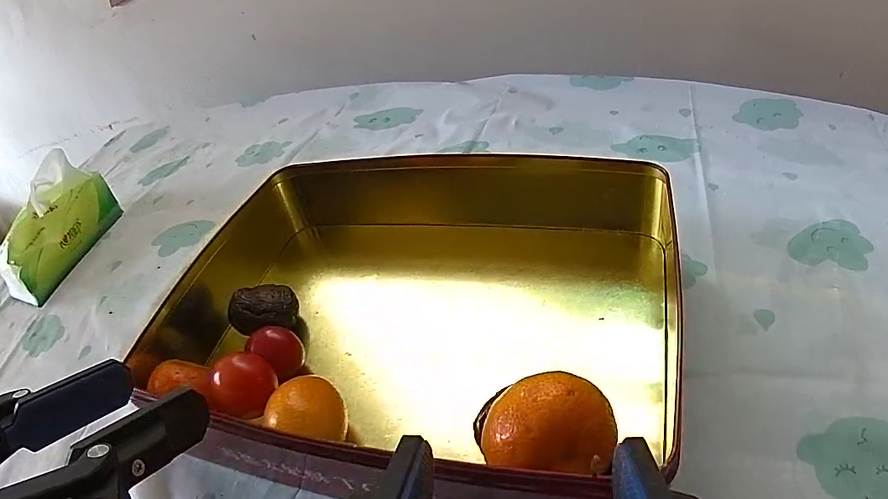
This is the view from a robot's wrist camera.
### The gold tin tray or the orange at pixel column 555, row 421, which one's closer?
[a] the orange
[b] the gold tin tray
[a]

